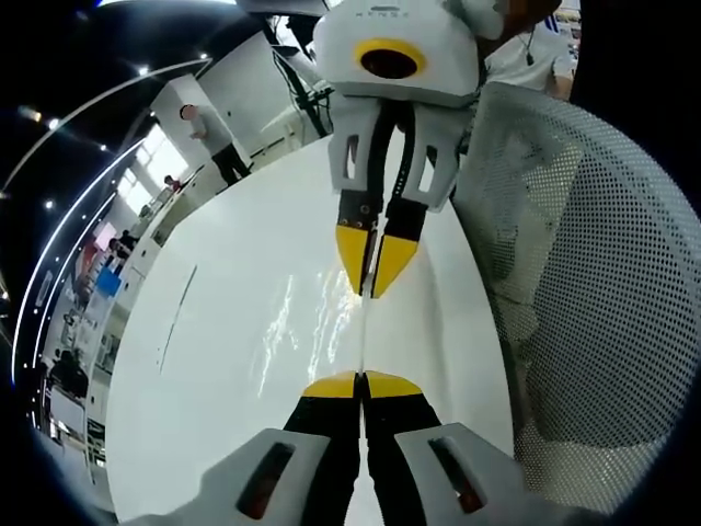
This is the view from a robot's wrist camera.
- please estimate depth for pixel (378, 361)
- 8.0 inches
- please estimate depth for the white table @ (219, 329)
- 12.5 inches
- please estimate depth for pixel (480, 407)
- 5.5 inches
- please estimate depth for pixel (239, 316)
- 12.5 inches
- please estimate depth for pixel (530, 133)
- 5.4 inches
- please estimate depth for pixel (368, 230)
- 5.9 inches
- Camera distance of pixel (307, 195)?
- 18.1 inches
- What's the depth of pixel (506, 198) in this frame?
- 7.3 inches
